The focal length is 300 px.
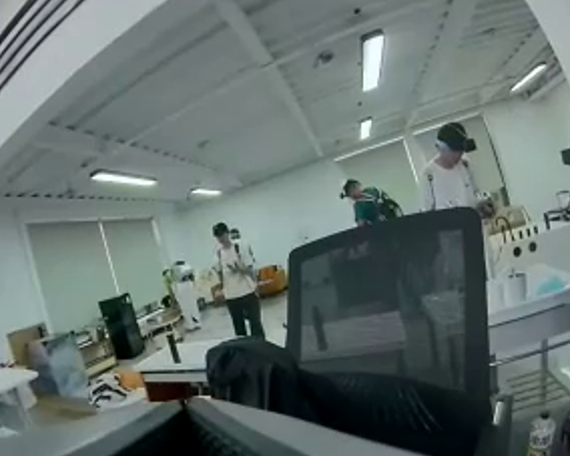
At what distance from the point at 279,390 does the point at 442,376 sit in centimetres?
33.8

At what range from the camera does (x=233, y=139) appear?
4.572 metres

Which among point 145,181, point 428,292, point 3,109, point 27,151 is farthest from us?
point 145,181

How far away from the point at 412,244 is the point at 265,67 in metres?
2.445

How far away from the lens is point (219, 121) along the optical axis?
3774mm

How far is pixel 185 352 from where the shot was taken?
1.673 metres

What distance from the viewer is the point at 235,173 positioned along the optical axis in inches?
243.89

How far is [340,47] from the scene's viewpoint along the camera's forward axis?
3053mm

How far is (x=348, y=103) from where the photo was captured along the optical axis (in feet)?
15.402

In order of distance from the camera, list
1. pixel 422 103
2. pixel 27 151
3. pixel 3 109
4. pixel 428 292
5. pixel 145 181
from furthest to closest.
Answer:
pixel 422 103 → pixel 145 181 → pixel 27 151 → pixel 3 109 → pixel 428 292

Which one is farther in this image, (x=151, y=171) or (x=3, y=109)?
(x=151, y=171)

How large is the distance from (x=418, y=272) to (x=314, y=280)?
27.4 cm

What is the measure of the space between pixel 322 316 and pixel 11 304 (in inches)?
173.91

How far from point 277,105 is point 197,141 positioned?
1.230m

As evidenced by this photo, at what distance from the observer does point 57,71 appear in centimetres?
159.2

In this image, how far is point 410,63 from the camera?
3919 mm

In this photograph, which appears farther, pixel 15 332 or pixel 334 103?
pixel 334 103

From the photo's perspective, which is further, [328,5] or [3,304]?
[3,304]

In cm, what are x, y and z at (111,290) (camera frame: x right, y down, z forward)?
(-316.6, 115.9, 488.5)

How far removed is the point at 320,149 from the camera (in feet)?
20.671

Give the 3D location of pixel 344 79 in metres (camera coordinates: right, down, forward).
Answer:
(0.823, -1.886, 3.858)

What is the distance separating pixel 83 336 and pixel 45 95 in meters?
3.733

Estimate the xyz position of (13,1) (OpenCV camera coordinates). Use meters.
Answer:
(-2.648, -2.591, 1.965)
